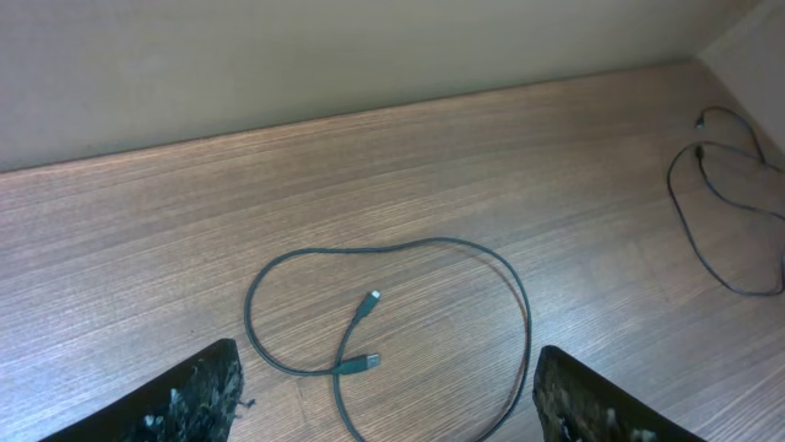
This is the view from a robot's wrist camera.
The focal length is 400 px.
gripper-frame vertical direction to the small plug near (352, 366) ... Down.
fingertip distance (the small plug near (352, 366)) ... 12.0in.
